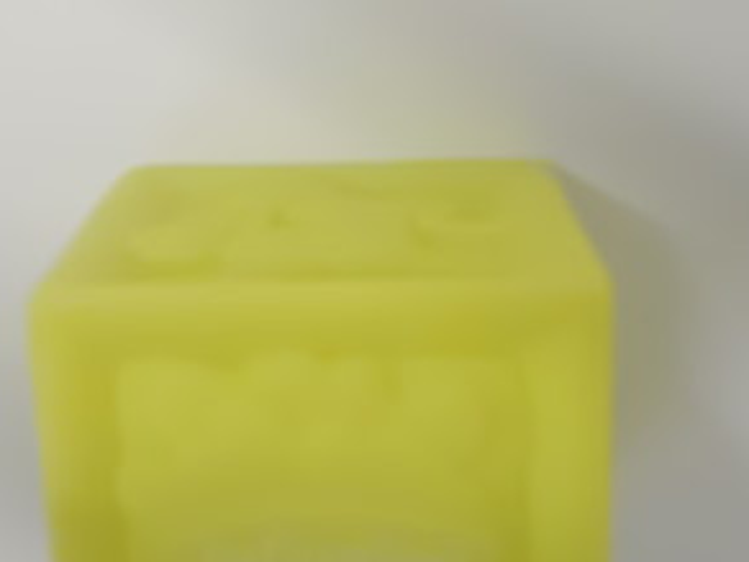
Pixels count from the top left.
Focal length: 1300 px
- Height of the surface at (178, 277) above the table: 4.4 centimetres.
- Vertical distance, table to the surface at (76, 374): 5.0 centimetres.
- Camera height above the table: 16.3 centimetres.
